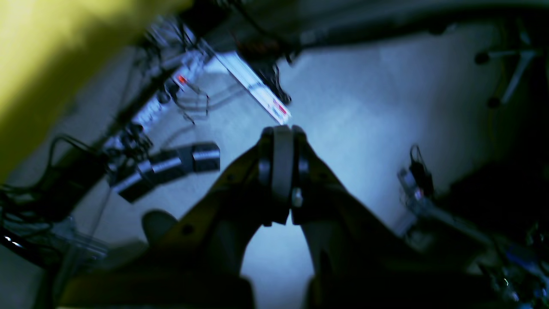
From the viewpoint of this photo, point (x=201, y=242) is 0.057 m away.
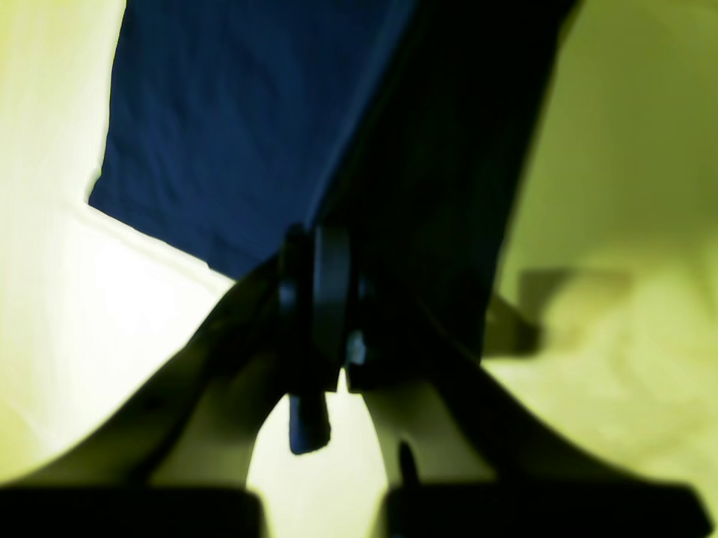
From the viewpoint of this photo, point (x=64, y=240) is 0.396 m away.
